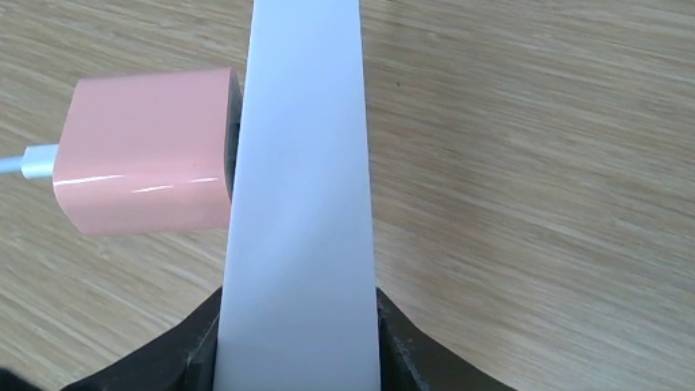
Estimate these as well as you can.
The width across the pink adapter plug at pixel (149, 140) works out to 1.7 inches.
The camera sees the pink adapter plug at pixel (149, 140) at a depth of 5.0 inches.
